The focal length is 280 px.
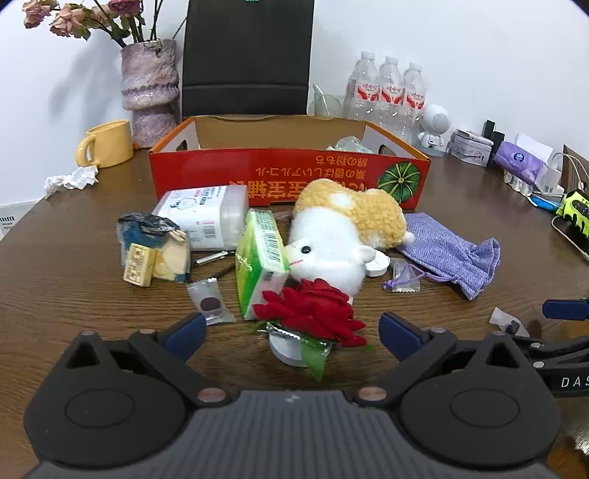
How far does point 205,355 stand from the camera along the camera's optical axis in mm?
159

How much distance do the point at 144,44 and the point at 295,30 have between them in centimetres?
29.8

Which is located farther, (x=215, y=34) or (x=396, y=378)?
(x=215, y=34)

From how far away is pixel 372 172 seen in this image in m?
0.300

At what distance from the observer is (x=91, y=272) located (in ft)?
0.682

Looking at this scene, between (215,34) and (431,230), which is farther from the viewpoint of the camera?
(215,34)

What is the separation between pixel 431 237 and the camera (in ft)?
0.820

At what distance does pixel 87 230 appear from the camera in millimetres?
262

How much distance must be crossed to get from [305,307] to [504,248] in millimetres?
308

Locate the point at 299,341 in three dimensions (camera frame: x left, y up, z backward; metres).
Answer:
(-0.004, -0.054, -0.152)

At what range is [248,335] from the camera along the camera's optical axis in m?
0.174

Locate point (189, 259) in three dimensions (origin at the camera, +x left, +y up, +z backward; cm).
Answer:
(8.2, -1.0, -20.8)

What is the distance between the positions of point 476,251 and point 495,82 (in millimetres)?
742

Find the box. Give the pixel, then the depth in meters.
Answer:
(287, 172), 0.290 meters

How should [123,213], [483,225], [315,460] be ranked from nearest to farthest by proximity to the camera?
1. [315,460]
2. [123,213]
3. [483,225]

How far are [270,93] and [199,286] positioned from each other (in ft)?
1.431

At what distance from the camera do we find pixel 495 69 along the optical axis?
1.701 feet

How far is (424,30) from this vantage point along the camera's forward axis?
1.568ft
